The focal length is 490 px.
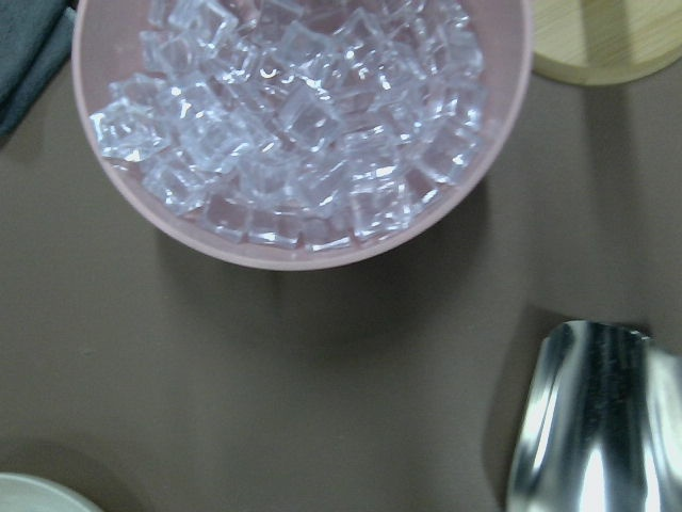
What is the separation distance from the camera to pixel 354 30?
26.4cm

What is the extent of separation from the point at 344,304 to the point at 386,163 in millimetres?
97

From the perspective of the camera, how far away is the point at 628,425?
10.16 inches

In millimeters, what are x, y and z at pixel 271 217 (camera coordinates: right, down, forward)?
(-35, -18, 240)

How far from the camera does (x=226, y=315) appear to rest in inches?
12.13

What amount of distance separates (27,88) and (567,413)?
0.391 metres

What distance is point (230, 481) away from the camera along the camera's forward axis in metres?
0.301

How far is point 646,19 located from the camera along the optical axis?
0.287 metres

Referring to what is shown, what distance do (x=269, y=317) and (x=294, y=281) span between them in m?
0.027

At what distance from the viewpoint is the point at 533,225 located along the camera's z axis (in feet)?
0.959

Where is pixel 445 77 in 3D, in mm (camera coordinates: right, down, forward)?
(51, -88, 244)

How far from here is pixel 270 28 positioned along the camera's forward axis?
0.264 m

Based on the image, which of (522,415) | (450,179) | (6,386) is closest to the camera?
(450,179)

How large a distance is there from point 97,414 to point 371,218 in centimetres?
22.1

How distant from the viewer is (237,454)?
301 mm

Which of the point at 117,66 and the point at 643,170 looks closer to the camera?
the point at 117,66

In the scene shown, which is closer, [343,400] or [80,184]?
[343,400]

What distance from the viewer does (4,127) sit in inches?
13.02

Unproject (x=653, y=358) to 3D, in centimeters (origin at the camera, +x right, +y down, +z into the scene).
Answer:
(16.8, 5.6, 26.5)

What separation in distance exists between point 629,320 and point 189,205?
0.250 metres

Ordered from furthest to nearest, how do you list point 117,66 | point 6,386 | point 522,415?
point 6,386 → point 522,415 → point 117,66

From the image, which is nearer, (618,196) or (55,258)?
(618,196)

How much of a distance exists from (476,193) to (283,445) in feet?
0.629
